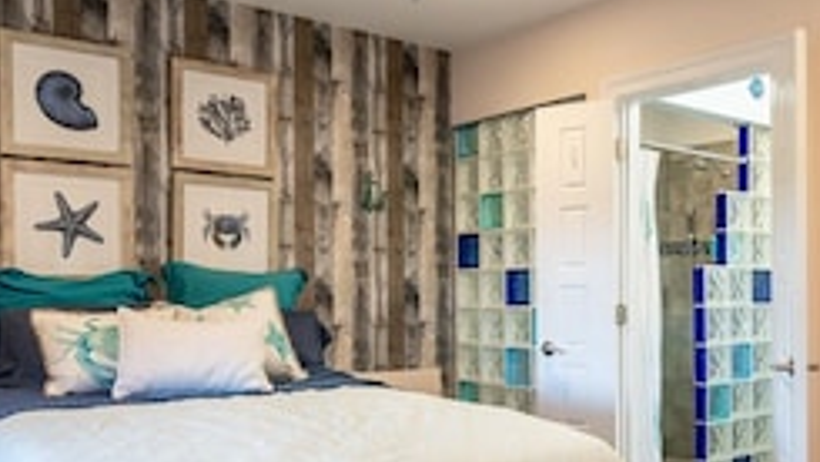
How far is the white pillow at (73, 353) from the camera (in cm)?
297.7
